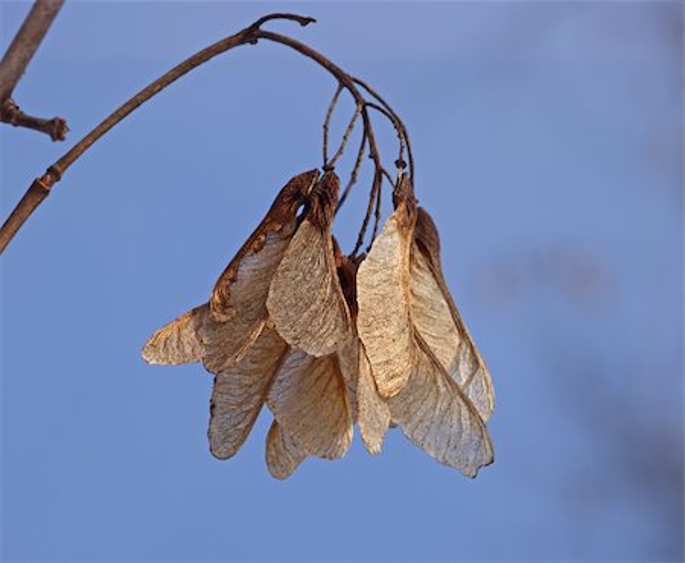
[request] Give the 3D distance separating the slender stalk at pixel (353,172) and the stem at pixel (395,120). [centimetres]
[reply] approximately 1 centimetre
[request] distance from camera to the brown seed pod at pixel (419,344)? [centimetres]
[reply] approximately 25 centimetres
[request] distance from camera to the stem at pixel (395,120)? [centimetres]
[reply] approximately 26 centimetres
[request] How far away does the slender stalk at pixel (353,172) sit from the point where this was shot? [centimetres]
[reply] approximately 26 centimetres
[request] what depth is the spot at pixel (308,341) at
[centimetres]
[reply] approximately 24 centimetres
[request] What's the straight distance from the brown seed pod at pixel (419,344) over to the spot at pixel (303,247)? [centimetres]
[reply] approximately 2 centimetres
[request] How far does the camera sit from the spot at pixel (236,340)? [centimetres]
[reply] approximately 25 centimetres
[request] How far back from the lens is the spot at pixel (471,407)? [centimetres]
[reply] approximately 25 centimetres
